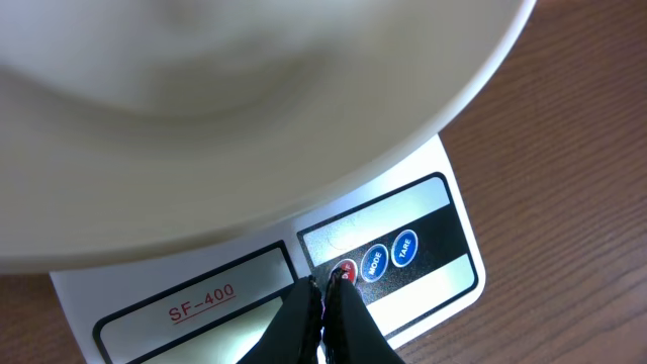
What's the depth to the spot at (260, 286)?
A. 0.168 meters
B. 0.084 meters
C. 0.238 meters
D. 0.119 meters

D

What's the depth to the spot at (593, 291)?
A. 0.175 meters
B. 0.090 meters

A

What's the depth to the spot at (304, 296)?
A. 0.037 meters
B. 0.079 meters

B

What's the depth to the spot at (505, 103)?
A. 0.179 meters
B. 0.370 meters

A

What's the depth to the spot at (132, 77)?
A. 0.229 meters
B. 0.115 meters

B

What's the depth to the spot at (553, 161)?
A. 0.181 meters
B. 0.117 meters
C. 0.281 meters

A

